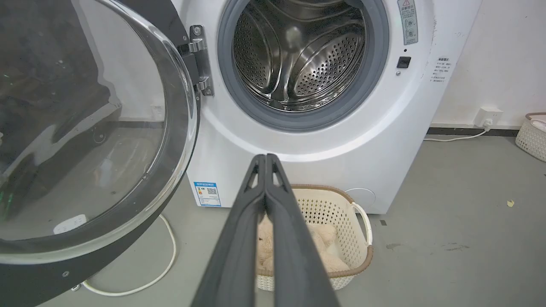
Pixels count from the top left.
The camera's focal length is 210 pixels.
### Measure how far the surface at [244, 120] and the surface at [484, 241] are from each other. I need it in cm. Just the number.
80.0

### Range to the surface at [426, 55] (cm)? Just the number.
39.2

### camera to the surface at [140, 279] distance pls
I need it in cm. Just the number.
53.5

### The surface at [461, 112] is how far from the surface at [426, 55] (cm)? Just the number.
89.5

